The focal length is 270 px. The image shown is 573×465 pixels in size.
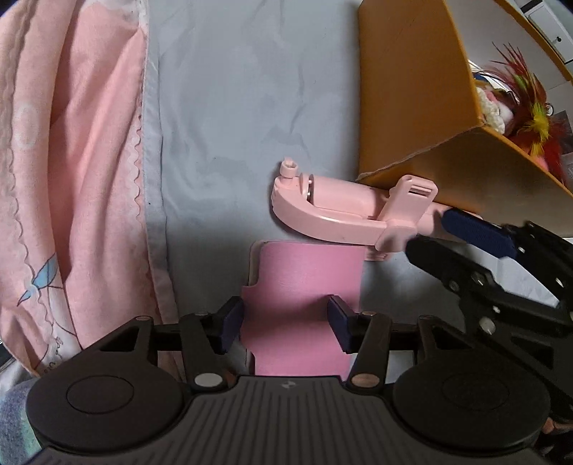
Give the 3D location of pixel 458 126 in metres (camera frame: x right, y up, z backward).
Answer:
(0.064, 0.043, -0.081)

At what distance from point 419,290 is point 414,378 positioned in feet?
0.49

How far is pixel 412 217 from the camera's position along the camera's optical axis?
145 millimetres

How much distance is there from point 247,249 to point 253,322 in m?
0.04

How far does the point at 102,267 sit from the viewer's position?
0.12 meters

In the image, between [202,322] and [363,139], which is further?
[363,139]

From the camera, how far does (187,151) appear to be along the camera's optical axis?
0.15m

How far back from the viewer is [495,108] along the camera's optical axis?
11.1cm

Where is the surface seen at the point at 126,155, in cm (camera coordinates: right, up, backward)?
(-10.1, 5.2, -13.6)

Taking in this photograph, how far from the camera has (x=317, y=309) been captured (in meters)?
0.15

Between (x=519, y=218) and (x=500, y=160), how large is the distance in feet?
0.37

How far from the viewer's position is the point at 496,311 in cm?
8.3

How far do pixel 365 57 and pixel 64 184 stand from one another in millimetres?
232

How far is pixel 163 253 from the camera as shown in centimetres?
14.4

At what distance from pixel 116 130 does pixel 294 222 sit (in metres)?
0.13

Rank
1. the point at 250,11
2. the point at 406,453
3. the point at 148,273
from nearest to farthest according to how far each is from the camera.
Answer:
the point at 406,453 → the point at 148,273 → the point at 250,11

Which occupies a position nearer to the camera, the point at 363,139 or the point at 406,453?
the point at 406,453

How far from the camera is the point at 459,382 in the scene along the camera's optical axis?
50 millimetres

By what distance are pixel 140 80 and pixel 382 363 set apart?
20.7cm

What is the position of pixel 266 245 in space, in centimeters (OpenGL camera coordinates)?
(-1.3, -0.3, -14.2)

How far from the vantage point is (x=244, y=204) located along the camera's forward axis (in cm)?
16.0

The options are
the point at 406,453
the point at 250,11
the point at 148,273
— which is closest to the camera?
the point at 406,453

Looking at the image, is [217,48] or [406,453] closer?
[406,453]
